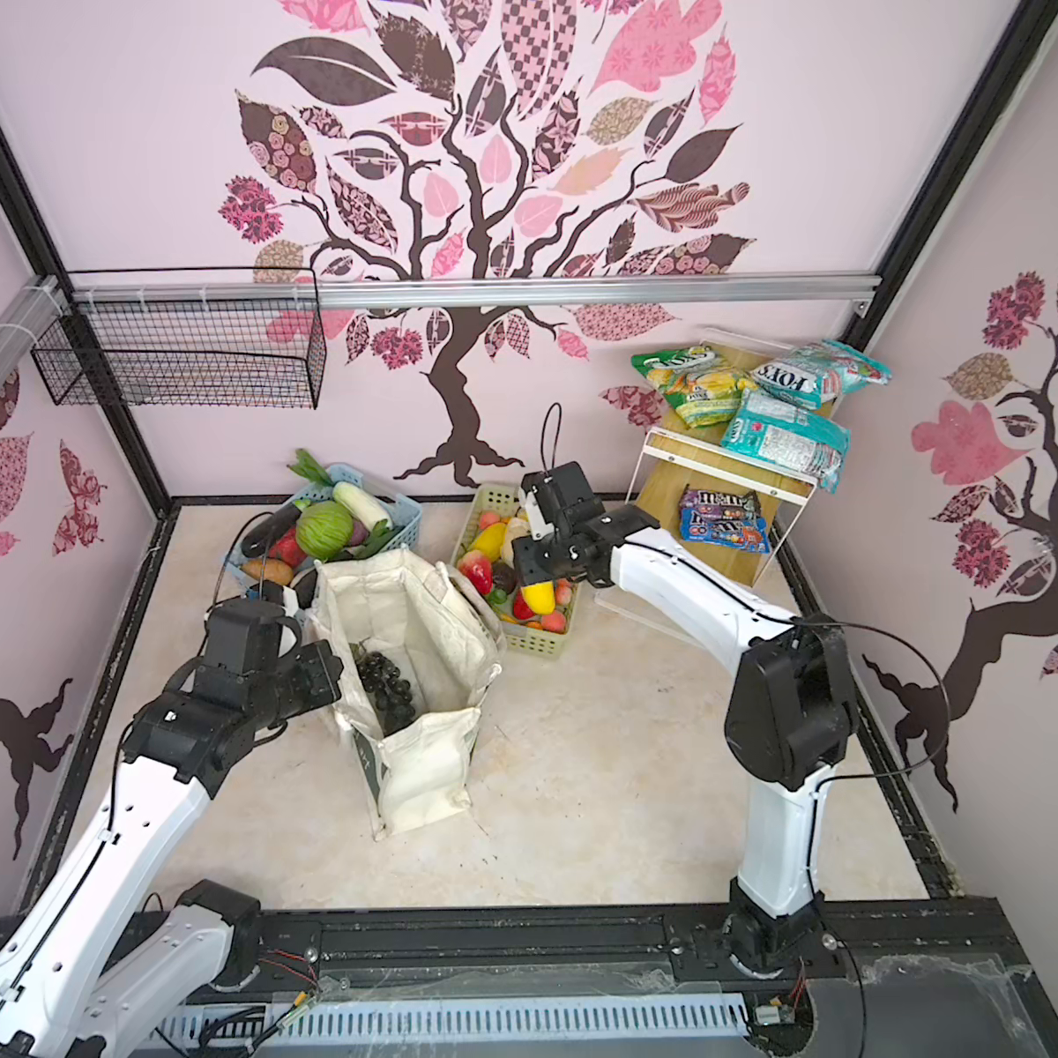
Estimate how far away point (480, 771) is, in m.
0.900
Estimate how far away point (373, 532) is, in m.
1.118
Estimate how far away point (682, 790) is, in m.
0.891
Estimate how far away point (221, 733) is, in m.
0.507
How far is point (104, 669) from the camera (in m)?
1.055
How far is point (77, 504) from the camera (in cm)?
99.3
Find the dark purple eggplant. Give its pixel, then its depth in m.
(256, 543), 1.046 m
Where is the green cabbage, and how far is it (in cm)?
(324, 526), 103.7 cm
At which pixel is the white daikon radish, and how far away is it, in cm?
(369, 510), 114.4 cm
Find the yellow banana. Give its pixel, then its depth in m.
(488, 542), 1.103 m
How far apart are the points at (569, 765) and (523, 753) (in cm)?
6.7
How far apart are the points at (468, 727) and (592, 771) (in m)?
0.279
